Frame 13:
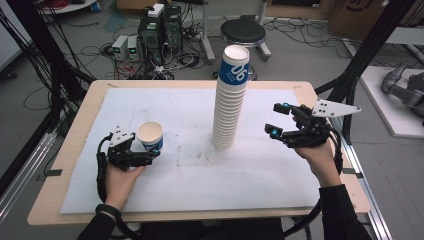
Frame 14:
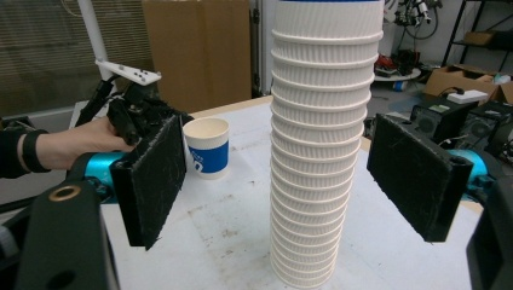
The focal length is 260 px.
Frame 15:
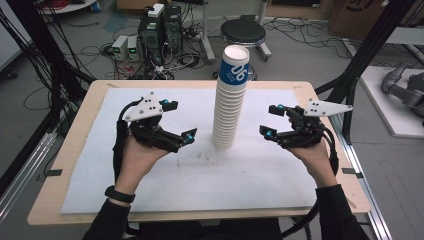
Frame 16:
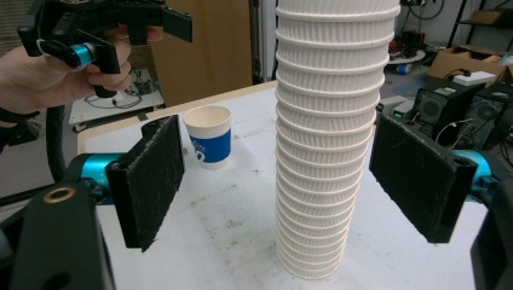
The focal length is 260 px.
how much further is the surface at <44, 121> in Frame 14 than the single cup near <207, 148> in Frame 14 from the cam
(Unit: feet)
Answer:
5.8 feet
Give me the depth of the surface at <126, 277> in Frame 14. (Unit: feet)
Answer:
1.0 feet
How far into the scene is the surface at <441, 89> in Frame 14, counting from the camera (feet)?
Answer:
7.8 feet
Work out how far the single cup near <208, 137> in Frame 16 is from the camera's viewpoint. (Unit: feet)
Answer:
1.4 feet
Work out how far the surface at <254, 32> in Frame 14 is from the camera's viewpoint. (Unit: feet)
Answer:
7.1 feet
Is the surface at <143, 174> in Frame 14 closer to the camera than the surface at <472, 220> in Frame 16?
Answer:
Yes
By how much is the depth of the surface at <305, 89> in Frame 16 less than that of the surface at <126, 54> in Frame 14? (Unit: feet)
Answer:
6.6 feet
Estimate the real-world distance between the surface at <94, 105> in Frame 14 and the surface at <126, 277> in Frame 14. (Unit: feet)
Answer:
0.9 feet
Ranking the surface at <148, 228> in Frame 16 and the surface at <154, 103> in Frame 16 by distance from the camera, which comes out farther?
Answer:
The surface at <154, 103> in Frame 16
